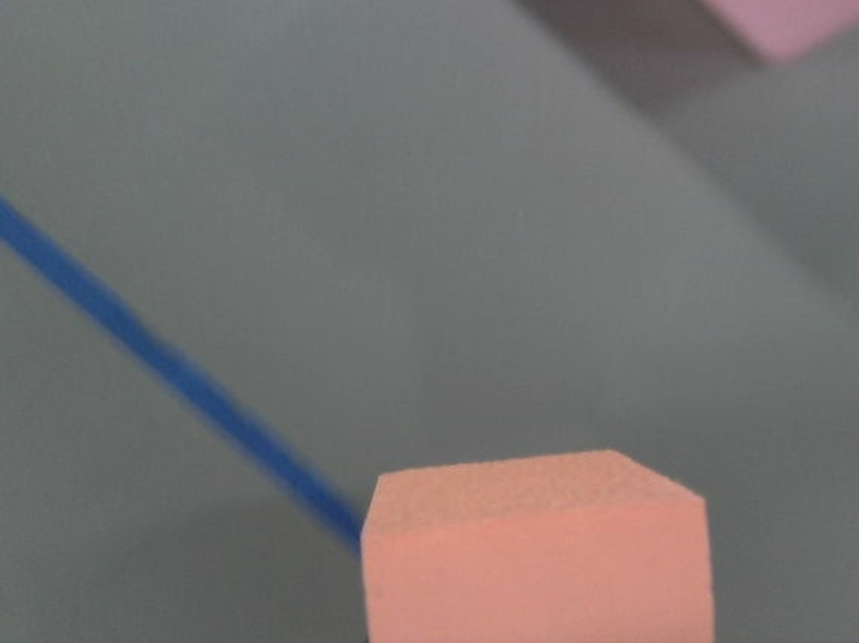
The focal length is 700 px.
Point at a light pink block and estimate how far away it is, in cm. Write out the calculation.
Position in the image: (562, 548)
Edge pixels: (363, 547), (707, 547)
Apparent span = 707 - 363 = 344 px
Real span ~ 6.4 cm
Depth = focal length * real span / apparent span = 700 * 6.4 / 344 = 13.0 cm
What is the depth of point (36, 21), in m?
0.224
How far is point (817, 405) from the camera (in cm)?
26.2
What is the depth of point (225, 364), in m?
0.224
